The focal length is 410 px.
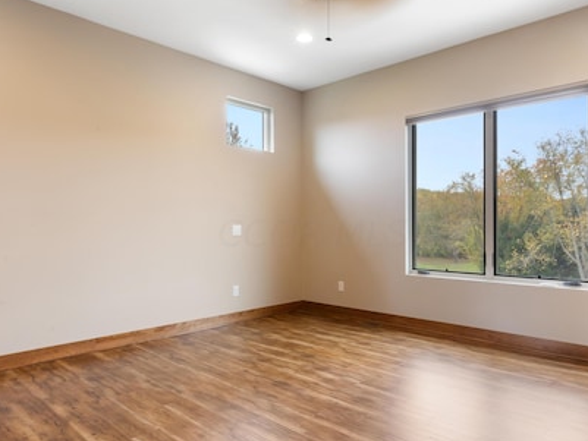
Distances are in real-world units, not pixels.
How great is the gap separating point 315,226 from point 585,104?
3.22 m

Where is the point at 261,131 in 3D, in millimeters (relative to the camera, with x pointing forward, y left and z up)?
(5420, 405, 1154)

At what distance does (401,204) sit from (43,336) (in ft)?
12.1

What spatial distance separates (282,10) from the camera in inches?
140

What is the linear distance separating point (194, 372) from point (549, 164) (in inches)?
140

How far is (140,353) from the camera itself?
3755 millimetres

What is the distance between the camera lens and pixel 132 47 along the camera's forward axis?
4151mm

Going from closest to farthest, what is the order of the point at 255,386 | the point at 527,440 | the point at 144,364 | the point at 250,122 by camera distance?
the point at 527,440 < the point at 255,386 < the point at 144,364 < the point at 250,122

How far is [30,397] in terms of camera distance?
2.79 meters

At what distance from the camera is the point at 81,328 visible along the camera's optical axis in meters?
3.76

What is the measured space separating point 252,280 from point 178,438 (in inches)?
117

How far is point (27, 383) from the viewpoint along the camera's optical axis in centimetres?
306

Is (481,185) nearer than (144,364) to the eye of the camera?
No

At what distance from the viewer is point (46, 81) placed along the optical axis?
363 cm

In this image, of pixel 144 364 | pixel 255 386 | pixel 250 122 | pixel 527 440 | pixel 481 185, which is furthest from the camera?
pixel 250 122

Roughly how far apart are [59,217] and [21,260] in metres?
0.45

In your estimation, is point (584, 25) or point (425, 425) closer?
point (425, 425)

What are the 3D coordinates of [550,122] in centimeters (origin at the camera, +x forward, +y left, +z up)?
(369, -235, 89)

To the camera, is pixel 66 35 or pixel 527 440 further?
pixel 66 35

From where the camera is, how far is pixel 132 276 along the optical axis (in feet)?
13.5

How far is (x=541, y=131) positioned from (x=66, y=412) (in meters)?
4.35

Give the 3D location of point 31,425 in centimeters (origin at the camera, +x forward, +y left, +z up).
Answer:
(239, 149, -117)

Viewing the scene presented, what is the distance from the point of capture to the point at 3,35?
3.42m
